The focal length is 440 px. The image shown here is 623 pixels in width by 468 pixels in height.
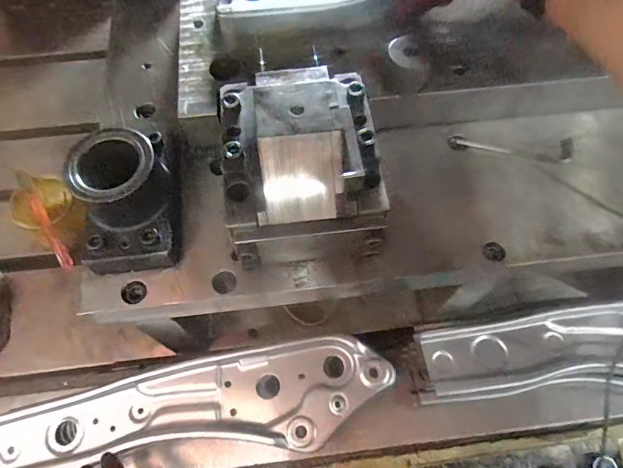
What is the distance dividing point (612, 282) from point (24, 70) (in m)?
1.065

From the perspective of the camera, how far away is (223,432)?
1.529ft

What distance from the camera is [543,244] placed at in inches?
15.56

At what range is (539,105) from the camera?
1.458 ft

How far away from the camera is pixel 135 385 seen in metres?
0.489

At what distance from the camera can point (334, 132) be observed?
324 mm

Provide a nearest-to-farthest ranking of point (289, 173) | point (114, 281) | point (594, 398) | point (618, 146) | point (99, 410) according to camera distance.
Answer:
1. point (289, 173)
2. point (114, 281)
3. point (618, 146)
4. point (99, 410)
5. point (594, 398)

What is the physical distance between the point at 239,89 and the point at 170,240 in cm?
14.8

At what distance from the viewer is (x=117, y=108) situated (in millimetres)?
467

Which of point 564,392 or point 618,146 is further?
point 564,392

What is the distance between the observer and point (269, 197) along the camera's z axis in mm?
336

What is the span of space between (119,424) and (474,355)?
412mm

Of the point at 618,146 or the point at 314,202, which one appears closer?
the point at 314,202

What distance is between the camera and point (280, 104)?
335mm

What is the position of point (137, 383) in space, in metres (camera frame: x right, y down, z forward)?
(-0.197, 0.168, 0.490)

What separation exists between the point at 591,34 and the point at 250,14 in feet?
0.977

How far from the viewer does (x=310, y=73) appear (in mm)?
356

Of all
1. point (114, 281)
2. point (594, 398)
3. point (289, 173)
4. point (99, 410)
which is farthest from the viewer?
point (594, 398)

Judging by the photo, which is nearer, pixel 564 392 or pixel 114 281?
pixel 114 281

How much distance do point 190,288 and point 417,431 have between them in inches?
13.57

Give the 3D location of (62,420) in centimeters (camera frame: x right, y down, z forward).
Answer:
(-27.7, 20.7, 48.3)

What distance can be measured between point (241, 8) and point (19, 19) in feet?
2.229

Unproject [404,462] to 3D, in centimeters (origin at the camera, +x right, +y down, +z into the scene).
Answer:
(11.3, 27.8, 52.9)
